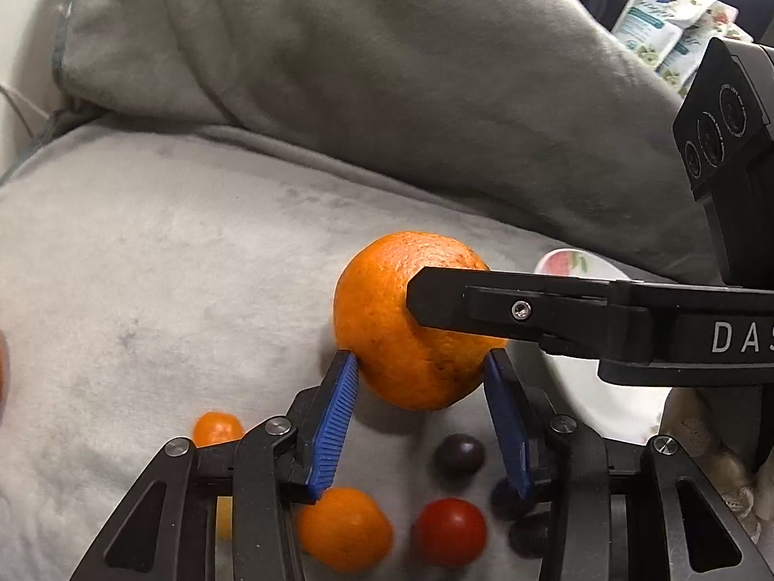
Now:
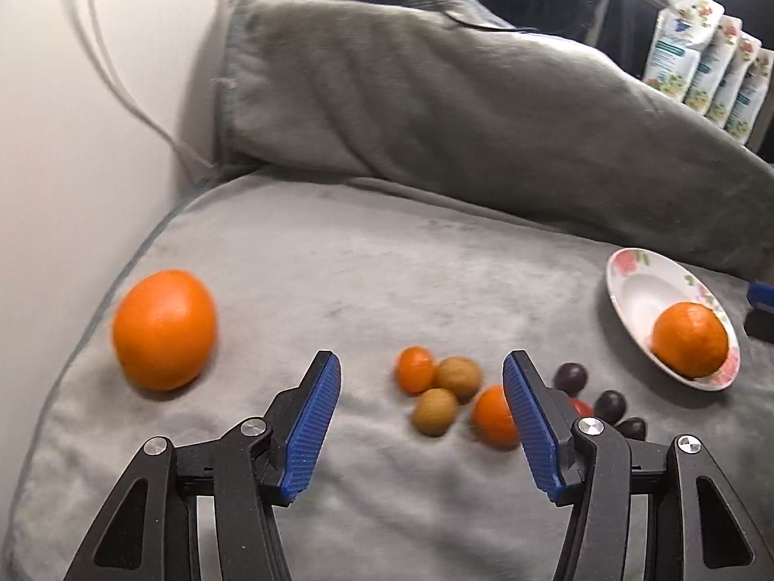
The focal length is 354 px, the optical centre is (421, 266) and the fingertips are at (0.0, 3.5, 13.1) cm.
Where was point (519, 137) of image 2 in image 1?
[429, 81]
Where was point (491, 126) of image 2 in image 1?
[389, 61]
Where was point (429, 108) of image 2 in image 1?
[303, 31]
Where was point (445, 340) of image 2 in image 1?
[273, 389]
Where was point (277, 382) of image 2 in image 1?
[59, 442]
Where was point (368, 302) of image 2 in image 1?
[173, 322]
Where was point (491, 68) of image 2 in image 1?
out of view
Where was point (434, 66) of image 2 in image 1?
out of view
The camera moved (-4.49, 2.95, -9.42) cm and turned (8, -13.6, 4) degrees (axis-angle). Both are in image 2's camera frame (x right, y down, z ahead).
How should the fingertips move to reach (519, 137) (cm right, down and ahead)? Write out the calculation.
Match in image 1: (429, 81)
Lens distortion: too large to triangulate
Estimated depth: about 31.9 cm
Right of the camera: about 9.6 cm
Down from the camera: about -12.6 cm
Offset = (right, down, depth) - fingertips = (9.6, -12.6, 31.9) - (0.0, 3.5, 13.1) = (9.6, -16.1, 18.8) cm
Between the fingers? no
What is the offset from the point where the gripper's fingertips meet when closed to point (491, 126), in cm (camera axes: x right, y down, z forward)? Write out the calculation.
Match in image 1: (389, 61)
Lens distortion: too large to triangulate
Estimated depth: about 31.4 cm
Right of the camera: about 6.7 cm
Down from the camera: about -13.4 cm
Offset = (right, down, depth) - fingertips = (6.7, -13.4, 31.4) - (0.0, 3.5, 13.1) = (6.7, -16.9, 18.3) cm
Between the fingers? no
